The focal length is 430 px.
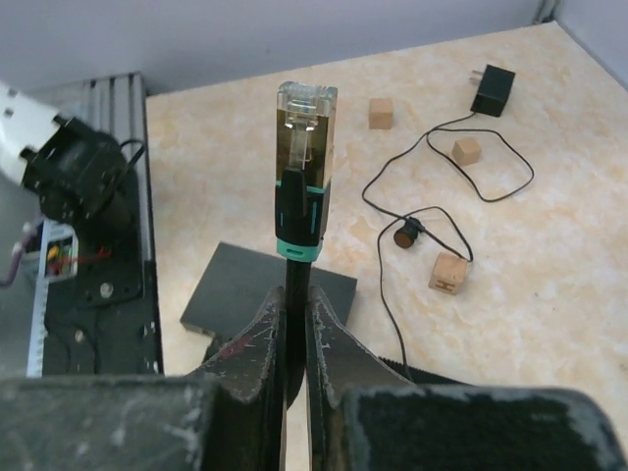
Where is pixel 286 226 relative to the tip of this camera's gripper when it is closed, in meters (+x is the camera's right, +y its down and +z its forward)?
(-0.002, -0.024, -0.044)

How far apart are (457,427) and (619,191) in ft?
2.05

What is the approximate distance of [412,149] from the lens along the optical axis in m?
0.58

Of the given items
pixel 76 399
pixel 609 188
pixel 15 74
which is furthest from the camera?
pixel 15 74

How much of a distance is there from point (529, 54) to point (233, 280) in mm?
602

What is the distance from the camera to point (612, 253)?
48.0 centimetres

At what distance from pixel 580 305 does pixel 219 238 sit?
40.5 cm

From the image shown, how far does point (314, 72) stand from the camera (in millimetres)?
673

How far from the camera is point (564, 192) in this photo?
0.53 metres

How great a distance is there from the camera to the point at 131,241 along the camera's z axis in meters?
0.49

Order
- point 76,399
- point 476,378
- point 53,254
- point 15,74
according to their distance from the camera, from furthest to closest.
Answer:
point 15,74 → point 53,254 → point 476,378 → point 76,399

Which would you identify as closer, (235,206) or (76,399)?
(76,399)

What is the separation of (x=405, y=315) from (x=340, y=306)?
0.07m

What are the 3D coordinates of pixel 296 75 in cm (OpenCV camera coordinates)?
(-2.7, -25.3, 67.0)

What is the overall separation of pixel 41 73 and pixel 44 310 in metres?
0.40

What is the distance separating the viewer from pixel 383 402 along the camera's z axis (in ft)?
0.11

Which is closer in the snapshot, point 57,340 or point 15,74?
point 57,340

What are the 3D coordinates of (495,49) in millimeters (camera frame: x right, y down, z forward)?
(297, -305, 695)

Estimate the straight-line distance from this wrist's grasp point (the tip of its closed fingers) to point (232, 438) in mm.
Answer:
110

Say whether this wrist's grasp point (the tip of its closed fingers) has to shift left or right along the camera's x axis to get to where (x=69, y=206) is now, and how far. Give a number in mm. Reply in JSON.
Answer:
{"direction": "left", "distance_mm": 223}

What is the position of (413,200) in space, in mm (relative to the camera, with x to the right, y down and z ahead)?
(124, -43, 530)

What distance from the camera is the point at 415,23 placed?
2.416 feet

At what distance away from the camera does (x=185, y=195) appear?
54.3cm

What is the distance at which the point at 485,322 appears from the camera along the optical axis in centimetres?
44.0

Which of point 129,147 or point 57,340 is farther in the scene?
point 129,147

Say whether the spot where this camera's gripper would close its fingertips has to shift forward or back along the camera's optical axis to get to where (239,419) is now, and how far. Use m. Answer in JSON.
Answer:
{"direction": "back", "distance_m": 0.107}

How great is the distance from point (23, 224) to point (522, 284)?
1.951 ft
